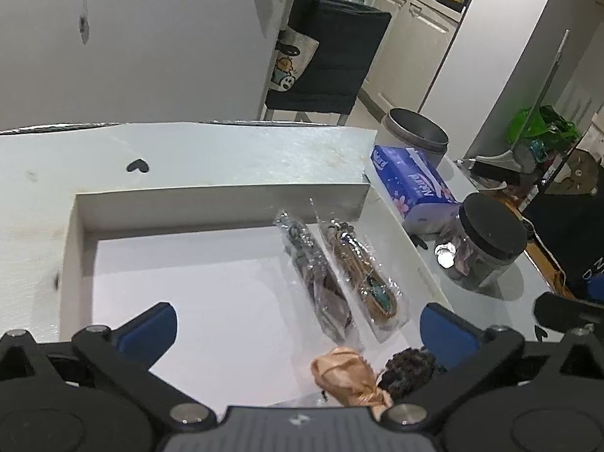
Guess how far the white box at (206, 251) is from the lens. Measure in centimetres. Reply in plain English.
The white box at (206, 251) appears at a camera distance of 35.1 cm.
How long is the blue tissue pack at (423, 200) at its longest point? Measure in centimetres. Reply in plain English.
Physically, the blue tissue pack at (423, 200) is about 12.3 cm in length.
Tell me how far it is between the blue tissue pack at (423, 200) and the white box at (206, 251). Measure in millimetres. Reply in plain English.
The distance of the blue tissue pack at (423, 200) from the white box at (206, 251) is about 253 mm.
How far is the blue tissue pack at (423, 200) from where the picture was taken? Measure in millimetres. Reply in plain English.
Looking through the camera, the blue tissue pack at (423, 200) is about 419 mm away.
